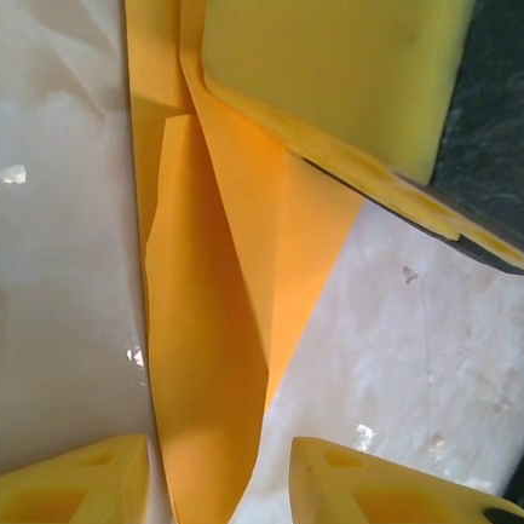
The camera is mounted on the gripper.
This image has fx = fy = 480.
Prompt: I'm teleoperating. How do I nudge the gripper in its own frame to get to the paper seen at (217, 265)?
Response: left: 0.001 meters, up: 0.032 meters, forward: 0.022 meters

